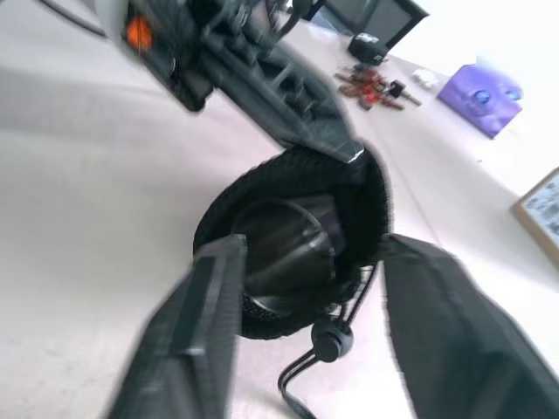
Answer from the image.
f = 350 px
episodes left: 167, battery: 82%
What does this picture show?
A robot's wrist view of a pale tabletop, with an open black drawstring pouch holding a dark object, another robotic arm reaching over it, and a few items in the background, including a purple one.
Please determine how far apart the point at 351,159 and the small stopper seen at 326,341 are.
approximately 69mm
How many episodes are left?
167 episodes
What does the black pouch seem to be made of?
Soft fabric
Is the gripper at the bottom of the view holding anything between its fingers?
The fingers are open around the near side of the black pouch, and they don't appear to be gripping anything.
